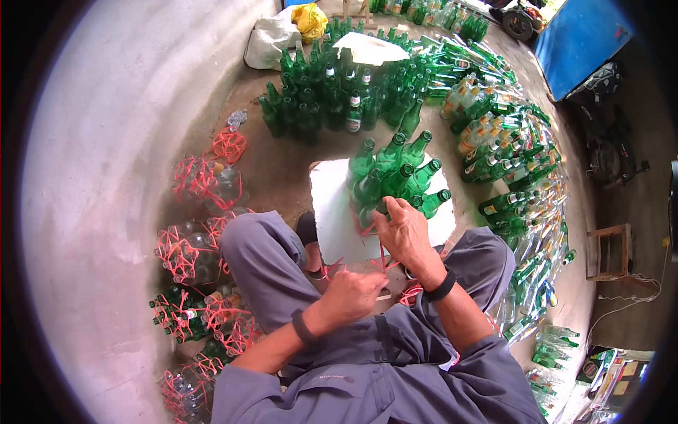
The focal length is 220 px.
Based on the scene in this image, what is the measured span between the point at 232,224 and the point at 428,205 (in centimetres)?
42.8

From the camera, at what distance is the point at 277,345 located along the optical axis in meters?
0.29

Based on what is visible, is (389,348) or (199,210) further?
(199,210)

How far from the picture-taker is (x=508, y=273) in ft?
1.21

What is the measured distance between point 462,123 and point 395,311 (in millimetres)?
974

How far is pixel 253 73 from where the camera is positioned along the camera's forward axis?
3.150 ft

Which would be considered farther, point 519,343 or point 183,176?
point 519,343

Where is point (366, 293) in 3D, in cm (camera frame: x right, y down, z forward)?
(1.9, 12.4, 31.9)

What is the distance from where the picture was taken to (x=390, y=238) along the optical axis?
34.9 centimetres

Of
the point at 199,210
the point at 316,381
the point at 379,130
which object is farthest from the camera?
the point at 379,130

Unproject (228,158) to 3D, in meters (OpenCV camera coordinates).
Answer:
(-0.580, -0.249, 0.866)

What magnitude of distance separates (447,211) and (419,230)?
0.40 meters

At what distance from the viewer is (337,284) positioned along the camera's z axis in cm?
33.8

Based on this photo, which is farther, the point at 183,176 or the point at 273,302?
the point at 183,176

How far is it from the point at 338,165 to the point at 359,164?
183 mm

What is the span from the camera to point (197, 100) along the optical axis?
0.70 metres

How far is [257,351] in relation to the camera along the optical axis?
0.933ft

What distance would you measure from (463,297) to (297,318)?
0.28 metres

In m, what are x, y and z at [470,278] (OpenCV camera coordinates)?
(0.247, 0.141, 0.401)

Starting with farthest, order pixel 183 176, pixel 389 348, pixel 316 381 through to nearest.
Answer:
pixel 183 176
pixel 389 348
pixel 316 381

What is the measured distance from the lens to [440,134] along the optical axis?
38.55 inches

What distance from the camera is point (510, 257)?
0.37m

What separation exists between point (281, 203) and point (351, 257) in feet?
1.30
